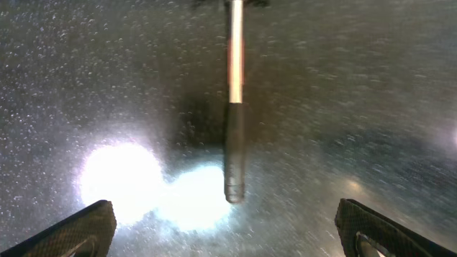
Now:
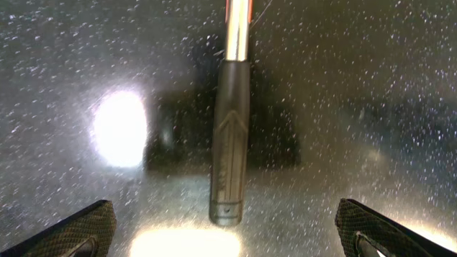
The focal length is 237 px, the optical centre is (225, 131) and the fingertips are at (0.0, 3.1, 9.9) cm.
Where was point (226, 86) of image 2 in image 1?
[234, 120]
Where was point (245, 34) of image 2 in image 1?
[242, 83]
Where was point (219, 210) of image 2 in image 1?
[231, 190]
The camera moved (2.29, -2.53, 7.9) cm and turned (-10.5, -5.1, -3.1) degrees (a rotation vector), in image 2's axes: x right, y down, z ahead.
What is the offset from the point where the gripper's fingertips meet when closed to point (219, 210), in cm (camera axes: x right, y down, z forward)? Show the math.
In image 1: (231, 190)
Lens distortion: small
Corrected for the turn = (231, 190) rotated by (10.5, 5.1, 3.1) degrees = (250, 146)
Shift in y = 146 - 210 = -64 px
Pixels from centre = 146 - 131 = 15 px
Depth = (focal length * move down - pixels from centre * move ahead) / shift = (237 * (-2.53) - 15 * 7.9) / (-64) = (-599.61 - 118.5) / (-64) = -718.11 / (-64) = 11.2 cm
Right of the camera = (x - centre x) * depth / focal length = (219 - 225) * 11.2 / 237 = -0.3 cm
Down from the camera = (y - centre y) * depth / focal length = (210 - 131) * 11.2 / 237 = 3.7 cm
Offset = (right, down, depth) - fingertips = (-0.3, 3.7, 11.2) - (0.0, 3.1, 9.9) = (-0.3, 0.6, 1.3) cm
If I closed now, would that point be between the fingertips? maybe
